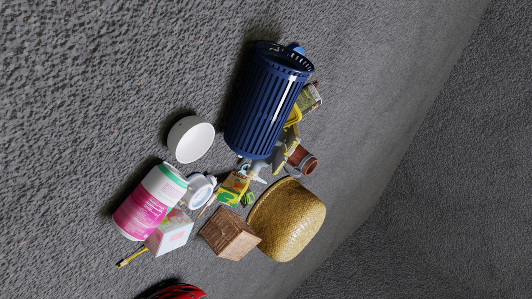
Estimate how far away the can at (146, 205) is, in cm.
82.0
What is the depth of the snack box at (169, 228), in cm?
91.4
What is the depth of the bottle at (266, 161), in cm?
107.3
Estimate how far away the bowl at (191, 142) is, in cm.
81.3
